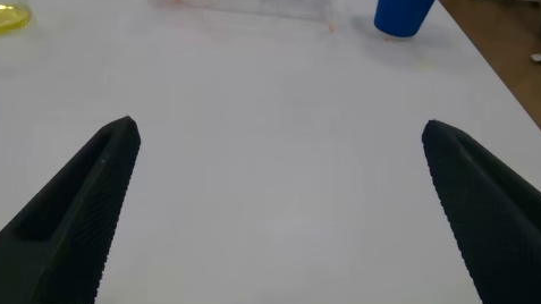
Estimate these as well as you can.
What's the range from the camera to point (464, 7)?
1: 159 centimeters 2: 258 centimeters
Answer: 2
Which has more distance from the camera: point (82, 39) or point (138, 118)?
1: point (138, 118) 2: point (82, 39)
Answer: 2
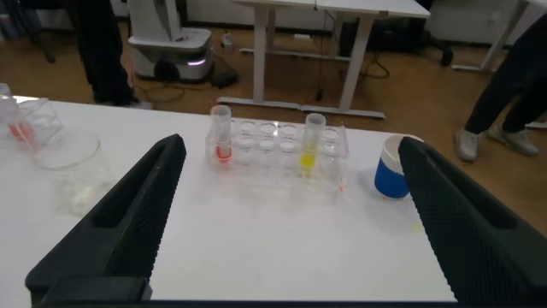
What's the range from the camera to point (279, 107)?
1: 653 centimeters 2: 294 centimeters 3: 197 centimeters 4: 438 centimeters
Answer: 3
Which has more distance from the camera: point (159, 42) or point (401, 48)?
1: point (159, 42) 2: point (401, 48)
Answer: 2
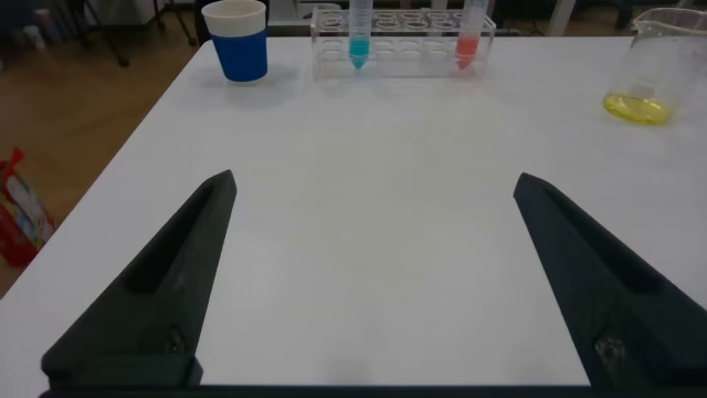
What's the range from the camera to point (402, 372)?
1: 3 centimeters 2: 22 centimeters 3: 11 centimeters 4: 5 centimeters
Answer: 2
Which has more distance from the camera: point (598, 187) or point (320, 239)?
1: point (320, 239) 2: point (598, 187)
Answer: 2
